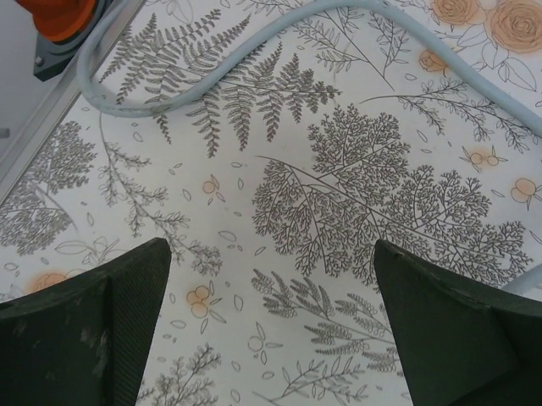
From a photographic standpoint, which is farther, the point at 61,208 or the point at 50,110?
the point at 50,110

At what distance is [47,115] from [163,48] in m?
0.096

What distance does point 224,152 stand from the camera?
0.208 meters

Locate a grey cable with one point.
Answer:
(212, 76)

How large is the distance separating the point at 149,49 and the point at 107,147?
0.074m

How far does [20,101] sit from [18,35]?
0.049 m

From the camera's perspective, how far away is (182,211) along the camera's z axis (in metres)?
0.203

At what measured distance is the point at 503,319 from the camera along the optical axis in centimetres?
6.6

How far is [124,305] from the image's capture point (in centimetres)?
10.4

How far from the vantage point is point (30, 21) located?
9.57 inches

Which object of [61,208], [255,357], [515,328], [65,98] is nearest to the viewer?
[515,328]

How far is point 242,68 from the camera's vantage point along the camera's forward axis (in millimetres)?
218

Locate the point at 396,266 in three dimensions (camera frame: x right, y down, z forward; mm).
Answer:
(47, 23, 121)

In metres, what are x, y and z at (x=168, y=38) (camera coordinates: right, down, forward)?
(-0.068, -0.114, 0.227)

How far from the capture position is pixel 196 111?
0.705 feet

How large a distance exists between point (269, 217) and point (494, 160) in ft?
0.446

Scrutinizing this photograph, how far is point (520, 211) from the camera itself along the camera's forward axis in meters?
0.185

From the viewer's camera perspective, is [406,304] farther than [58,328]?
Yes
